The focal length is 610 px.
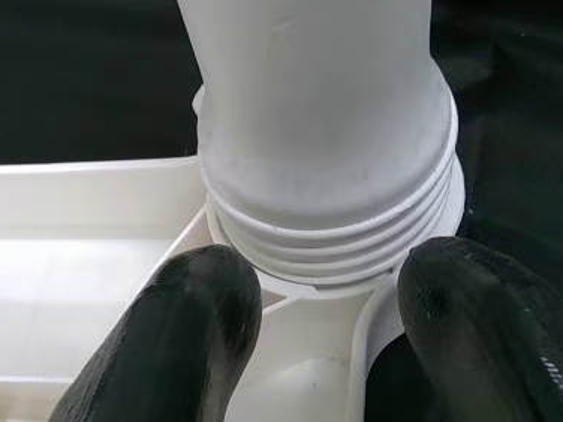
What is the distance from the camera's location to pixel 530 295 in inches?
2.89

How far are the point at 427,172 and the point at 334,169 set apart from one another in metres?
0.02

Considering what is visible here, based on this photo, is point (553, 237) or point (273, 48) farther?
point (553, 237)

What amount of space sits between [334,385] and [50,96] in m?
0.14

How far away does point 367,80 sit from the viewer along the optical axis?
9.1cm

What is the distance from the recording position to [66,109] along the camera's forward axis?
0.686ft

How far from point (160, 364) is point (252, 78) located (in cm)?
4.5

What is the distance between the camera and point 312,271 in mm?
114

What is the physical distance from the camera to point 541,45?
19.2cm

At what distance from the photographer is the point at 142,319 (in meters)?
0.07

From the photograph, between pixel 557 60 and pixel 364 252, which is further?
pixel 557 60

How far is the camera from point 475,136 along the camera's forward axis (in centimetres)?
17.9

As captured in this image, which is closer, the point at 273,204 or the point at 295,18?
the point at 295,18

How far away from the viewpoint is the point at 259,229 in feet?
0.36

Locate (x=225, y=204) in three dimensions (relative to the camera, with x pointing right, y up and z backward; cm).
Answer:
(-1.0, 0.1, -11.2)

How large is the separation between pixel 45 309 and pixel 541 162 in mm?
144

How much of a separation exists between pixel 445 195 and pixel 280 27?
5.4cm

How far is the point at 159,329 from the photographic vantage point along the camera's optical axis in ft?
0.23

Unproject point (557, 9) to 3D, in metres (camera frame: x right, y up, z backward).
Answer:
(0.090, 0.066, -0.200)

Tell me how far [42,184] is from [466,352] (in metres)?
0.13

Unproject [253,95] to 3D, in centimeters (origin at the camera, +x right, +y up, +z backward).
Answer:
(-0.4, 1.8, -9.3)

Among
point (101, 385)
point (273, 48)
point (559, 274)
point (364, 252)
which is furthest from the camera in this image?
point (559, 274)

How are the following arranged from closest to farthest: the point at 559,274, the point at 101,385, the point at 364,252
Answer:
the point at 101,385
the point at 364,252
the point at 559,274
